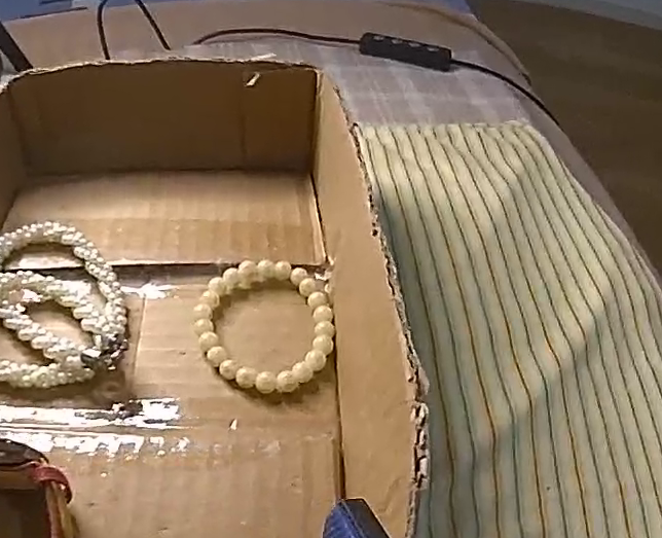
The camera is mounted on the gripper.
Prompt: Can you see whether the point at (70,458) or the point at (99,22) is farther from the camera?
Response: The point at (99,22).

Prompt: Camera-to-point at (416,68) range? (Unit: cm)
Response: 45.5 centimeters.

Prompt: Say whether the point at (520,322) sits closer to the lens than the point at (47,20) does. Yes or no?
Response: Yes.

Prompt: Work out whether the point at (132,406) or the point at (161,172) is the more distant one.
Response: The point at (161,172).

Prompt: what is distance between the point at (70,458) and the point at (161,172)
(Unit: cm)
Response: 17.0 centimeters.

